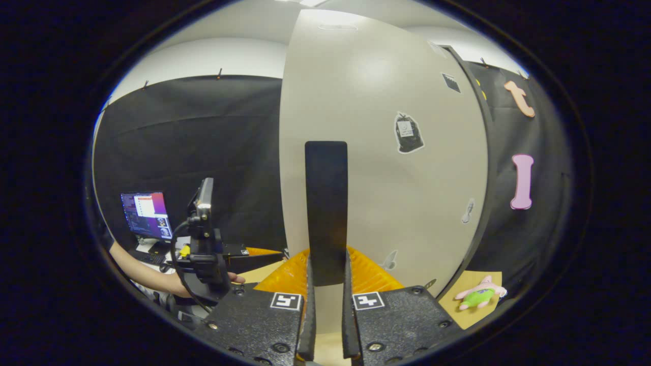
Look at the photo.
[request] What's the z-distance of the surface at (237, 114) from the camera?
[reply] Roughly 0.730 m
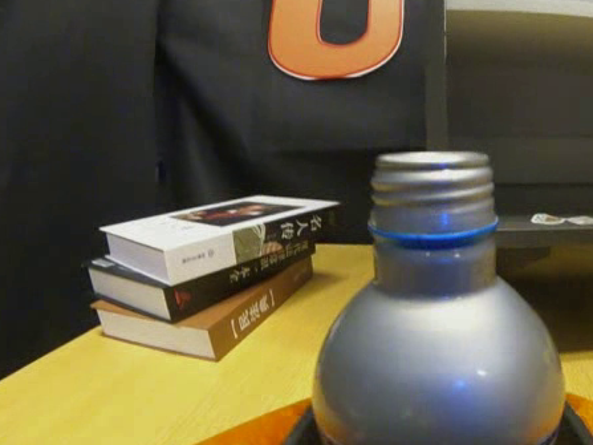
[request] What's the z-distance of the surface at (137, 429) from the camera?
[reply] Roughly 0.273 m
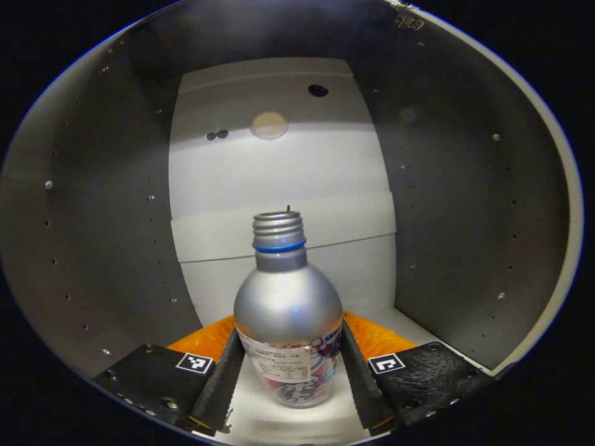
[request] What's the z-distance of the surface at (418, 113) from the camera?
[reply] Roughly 0.162 m
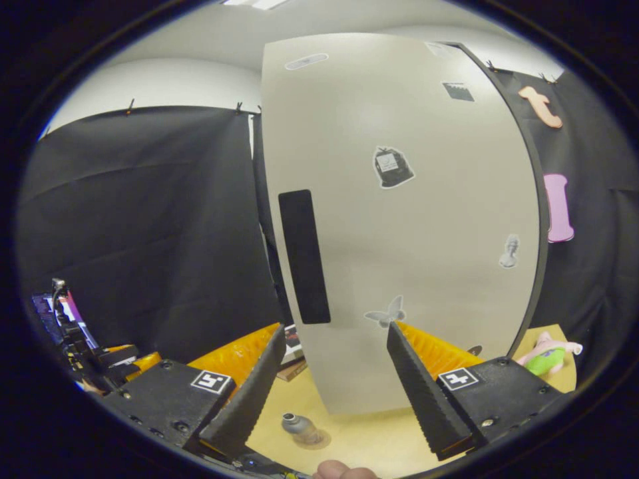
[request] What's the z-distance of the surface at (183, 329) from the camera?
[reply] Roughly 0.751 m
